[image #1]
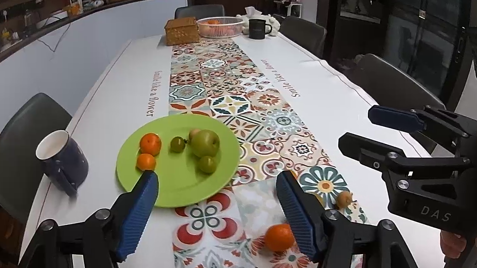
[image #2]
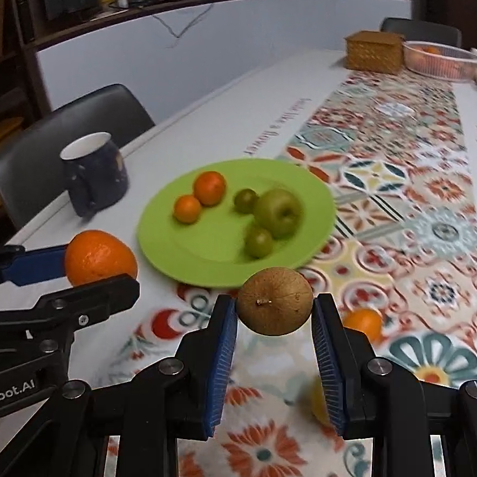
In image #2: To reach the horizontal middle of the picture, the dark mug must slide right.
